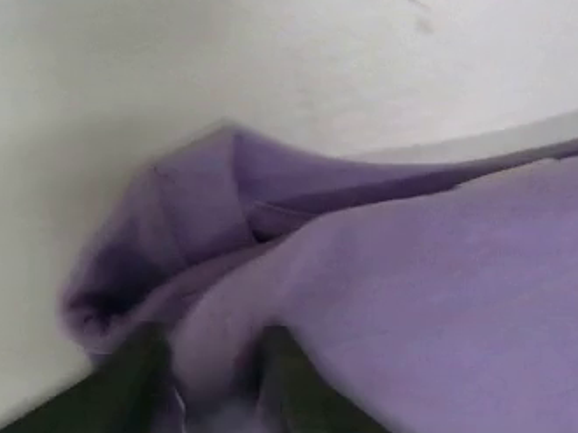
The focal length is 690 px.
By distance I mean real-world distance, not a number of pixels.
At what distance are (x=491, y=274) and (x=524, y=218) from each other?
1.7cm

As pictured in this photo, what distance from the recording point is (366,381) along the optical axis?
0.19 metres

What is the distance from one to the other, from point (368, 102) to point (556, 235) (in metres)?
0.06

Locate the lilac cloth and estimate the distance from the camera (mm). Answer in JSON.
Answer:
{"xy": [533, 274], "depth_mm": 187}

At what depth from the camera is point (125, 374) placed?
107mm

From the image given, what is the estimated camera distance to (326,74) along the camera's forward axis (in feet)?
0.57

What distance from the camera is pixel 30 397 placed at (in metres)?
0.20

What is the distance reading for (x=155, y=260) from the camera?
17.7 cm

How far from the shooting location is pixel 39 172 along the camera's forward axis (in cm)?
17.1

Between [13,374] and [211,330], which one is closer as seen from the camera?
[211,330]

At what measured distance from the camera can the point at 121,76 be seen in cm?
16.5

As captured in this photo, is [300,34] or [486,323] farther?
[486,323]

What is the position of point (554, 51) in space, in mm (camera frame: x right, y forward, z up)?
(67, 182, 41)

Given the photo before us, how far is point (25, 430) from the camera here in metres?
0.08

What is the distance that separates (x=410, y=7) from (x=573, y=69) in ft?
0.16

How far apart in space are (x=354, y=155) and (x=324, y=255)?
0.03m

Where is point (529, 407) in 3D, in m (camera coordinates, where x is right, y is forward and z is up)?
(0.073, 0.210, -0.058)
